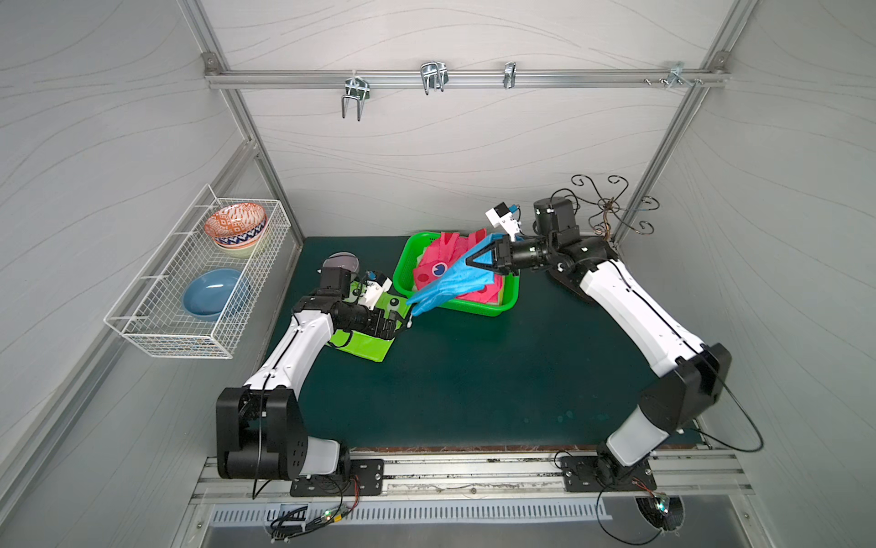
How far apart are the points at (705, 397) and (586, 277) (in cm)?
23.4
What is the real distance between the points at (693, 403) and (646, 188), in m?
0.821
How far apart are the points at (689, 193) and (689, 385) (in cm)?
69.4
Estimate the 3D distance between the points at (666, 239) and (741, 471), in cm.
56.6
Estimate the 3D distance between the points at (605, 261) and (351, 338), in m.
0.541
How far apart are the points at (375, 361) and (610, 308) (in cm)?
63.6
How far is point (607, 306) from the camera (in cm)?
53.4
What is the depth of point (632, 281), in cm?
52.5
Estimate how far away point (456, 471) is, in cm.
76.9
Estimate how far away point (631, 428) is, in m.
0.589
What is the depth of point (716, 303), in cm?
67.8
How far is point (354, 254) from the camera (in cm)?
110.5
